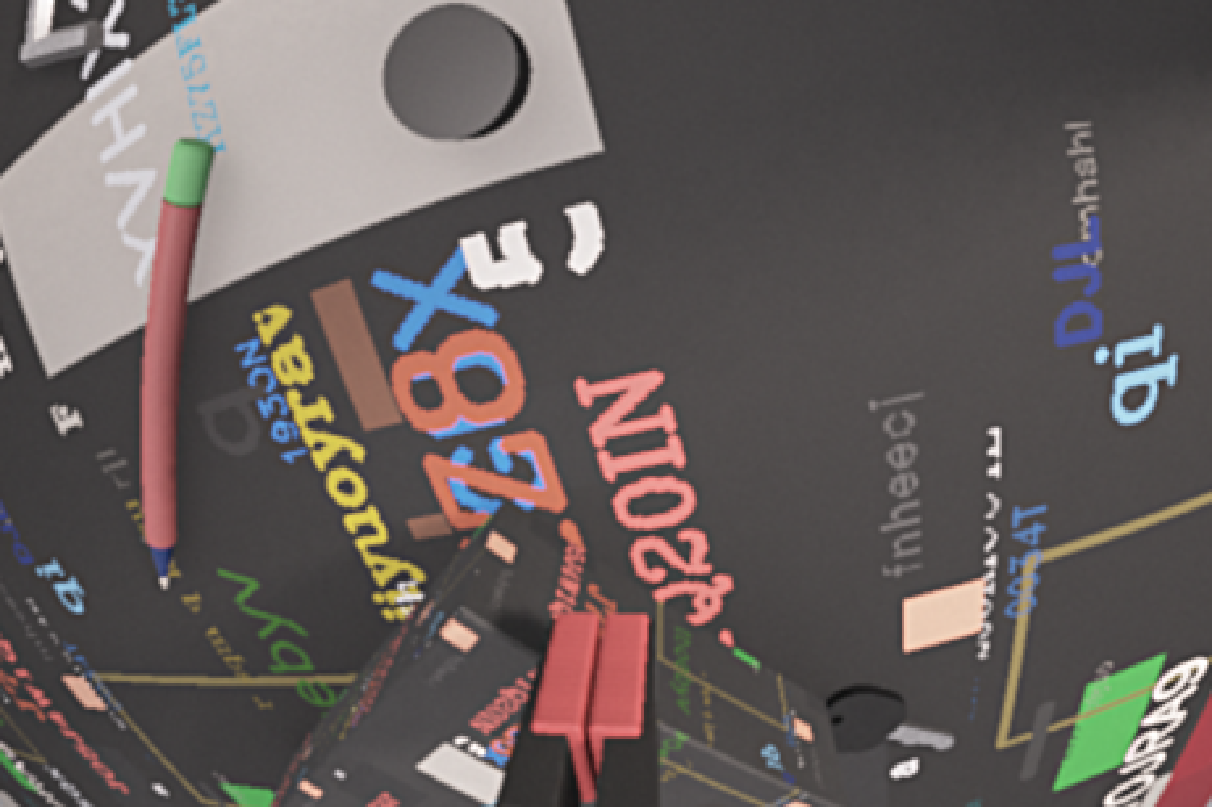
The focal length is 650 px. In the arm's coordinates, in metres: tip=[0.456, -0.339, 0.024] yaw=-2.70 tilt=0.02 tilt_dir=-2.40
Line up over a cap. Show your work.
Cap: at (456, 72)
Going straight down, the gripper lands at: (621, 527)
Gap right in the image: about -0.022 m
Gap up in the image: about 0.096 m
Image right, in the arm's axes = (cos(yaw), sin(yaw)) = (cos(-2.70), sin(-2.70)) = (-0.904, -0.427)
Image up, in the arm's axes = (-sin(yaw), cos(yaw)) = (0.427, -0.904)
Move = gap right * image right + gap up * image up = -0.022 * (-0.904, -0.427) + 0.096 * (0.427, -0.904) = (0.061, -0.077) m
New position = tip + move = (0.456, -0.339) + (0.061, -0.077) = (0.517, -0.416) m
Distance to move = sqrt(0.061^2 + (-0.077)^2) = 0.098 m
Lined up before moving (within 0.02 m)? 0.098 >= 0.02, so no
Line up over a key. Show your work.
Key: at (876, 721)
Going straight down, the gripper lands at: (621, 527)
Gap right in the image: about 0.070 m
Gap up in the image: about -0.070 m
Image right, in the arm's axes = (cos(yaw), sin(yaw)) = (cos(-2.70), sin(-2.70)) = (-0.904, -0.427)
Image up, in the arm's axes = (-sin(yaw), cos(yaw)) = (0.427, -0.904)
Move = gap right * image right + gap up * image up = 0.070 * (-0.904, -0.427) + (-0.070) * (0.427, -0.904) = (-0.093, 0.033) m
New position = tip + move = (0.456, -0.339) + (-0.093, 0.033) = (0.363, -0.306) m
Distance to move = sqrt((-0.093)^2 + 0.033^2) = 0.099 m
Lined up before moving (within 0.02 m)? 0.099 >= 0.02, so no
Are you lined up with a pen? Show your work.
Pen: at (169, 337)
Going straight down, the gripper lands at: (621, 527)
Gap right in the image: about -0.101 m
Gap up in the image: about 0.052 m
Image right, in the arm's axes = (cos(yaw), sin(yaw)) = (cos(-2.70), sin(-2.70)) = (-0.904, -0.427)
Image up, in the arm's axes = (-sin(yaw), cos(yaw)) = (0.427, -0.904)
Move = gap right * image right + gap up * image up = -0.101 * (-0.904, -0.427) + 0.052 * (0.427, -0.904) = (0.114, -0.004) m
New position = tip + move = (0.456, -0.339) + (0.114, -0.004) = (0.570, -0.343) m
Distance to move = sqrt(0.114^2 + (-0.004)^2) = 0.114 m
Lined up (within 0.02 m)? 0.114 >= 0.02, so no
